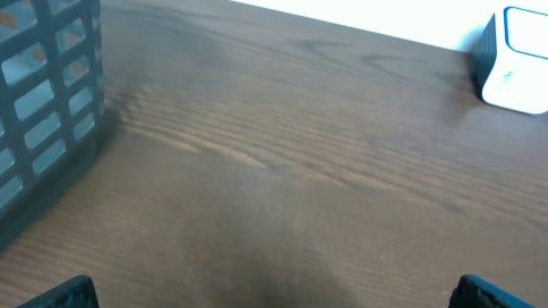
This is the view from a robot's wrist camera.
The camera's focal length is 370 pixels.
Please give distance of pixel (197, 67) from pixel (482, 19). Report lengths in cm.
Roughly 41 centimetres.
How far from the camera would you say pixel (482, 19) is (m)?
Maybe 0.53 metres.
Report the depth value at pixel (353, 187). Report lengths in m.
0.32 metres.
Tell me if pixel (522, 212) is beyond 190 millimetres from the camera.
Yes.
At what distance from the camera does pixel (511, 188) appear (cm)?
About 35 centimetres.
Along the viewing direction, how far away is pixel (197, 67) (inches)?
16 inches, roughly.
